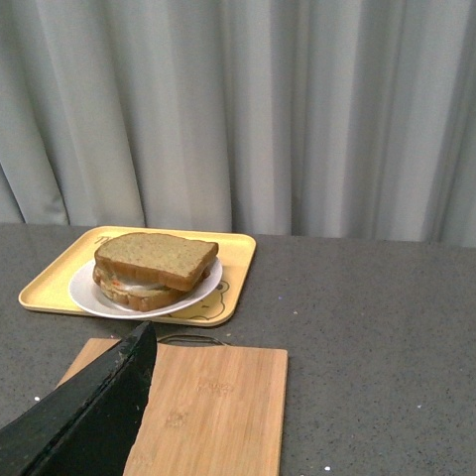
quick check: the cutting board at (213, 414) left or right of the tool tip Left.
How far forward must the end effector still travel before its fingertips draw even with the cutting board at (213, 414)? 16.7 centimeters.
